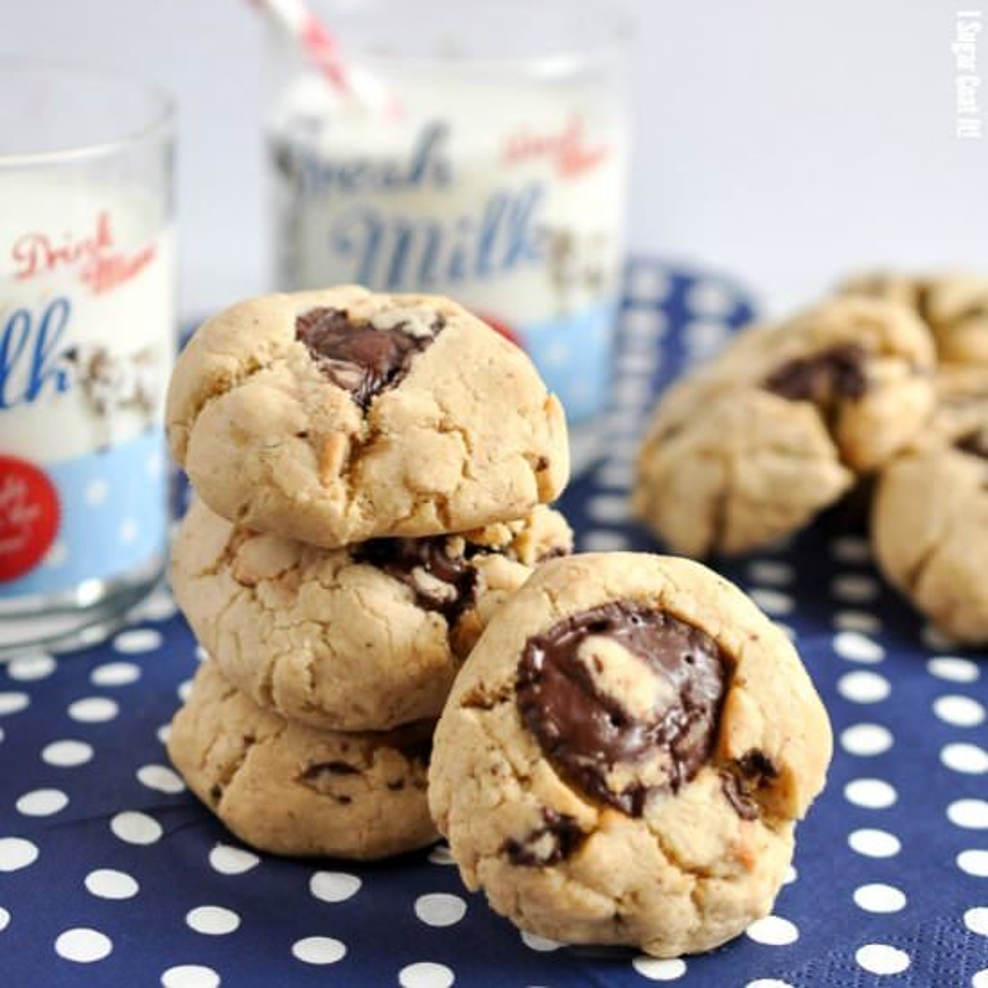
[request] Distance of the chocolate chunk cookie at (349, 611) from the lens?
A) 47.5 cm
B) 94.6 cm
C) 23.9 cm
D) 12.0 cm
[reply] A) 47.5 cm
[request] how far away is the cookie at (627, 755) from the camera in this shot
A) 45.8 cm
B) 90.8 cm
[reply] A) 45.8 cm
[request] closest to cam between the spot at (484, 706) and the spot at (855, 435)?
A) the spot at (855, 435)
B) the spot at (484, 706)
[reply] B) the spot at (484, 706)
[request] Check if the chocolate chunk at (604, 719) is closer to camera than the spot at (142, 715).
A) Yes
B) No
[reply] A) Yes
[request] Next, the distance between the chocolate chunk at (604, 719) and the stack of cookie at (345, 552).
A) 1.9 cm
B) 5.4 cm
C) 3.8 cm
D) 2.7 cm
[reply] B) 5.4 cm
